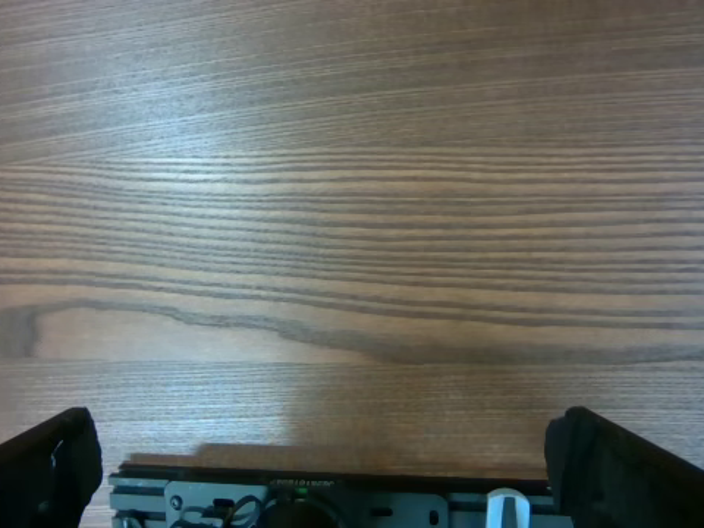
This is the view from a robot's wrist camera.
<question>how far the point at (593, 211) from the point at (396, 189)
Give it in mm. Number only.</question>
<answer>128</answer>
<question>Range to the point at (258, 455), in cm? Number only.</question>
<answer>35.4</answer>
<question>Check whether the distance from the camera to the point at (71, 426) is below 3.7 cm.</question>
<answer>No</answer>
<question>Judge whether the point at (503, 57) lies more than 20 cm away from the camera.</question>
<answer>Yes</answer>
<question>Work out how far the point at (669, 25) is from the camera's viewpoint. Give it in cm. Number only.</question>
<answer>30.1</answer>
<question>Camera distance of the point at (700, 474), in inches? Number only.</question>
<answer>2.7</answer>
